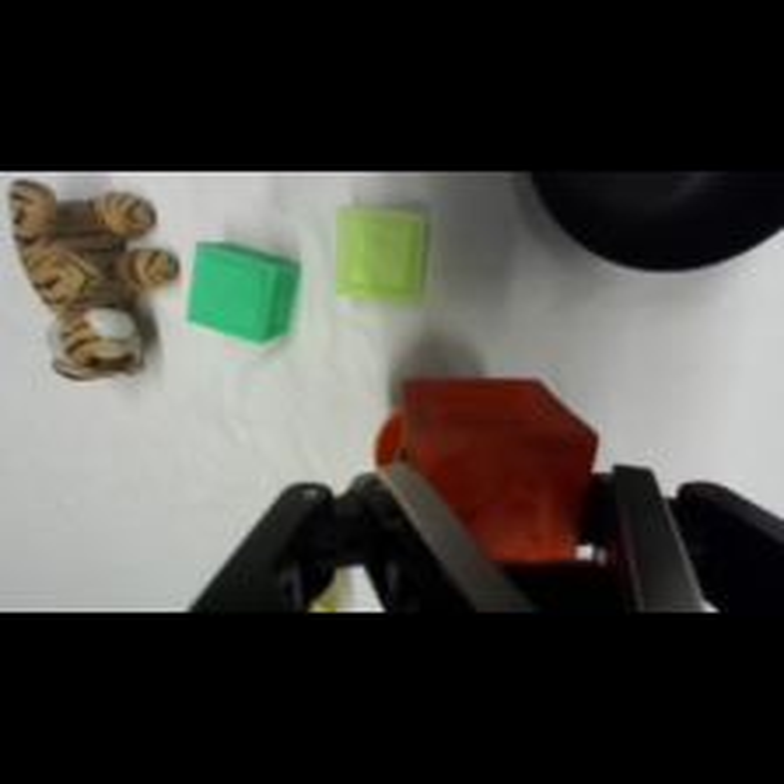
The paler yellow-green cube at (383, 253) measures 5.6 centimeters across.
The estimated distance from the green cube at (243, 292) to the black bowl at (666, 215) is 28.8 centimeters.
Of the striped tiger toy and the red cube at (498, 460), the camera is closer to the red cube.
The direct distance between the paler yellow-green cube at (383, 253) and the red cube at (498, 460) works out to 18.9 centimeters.
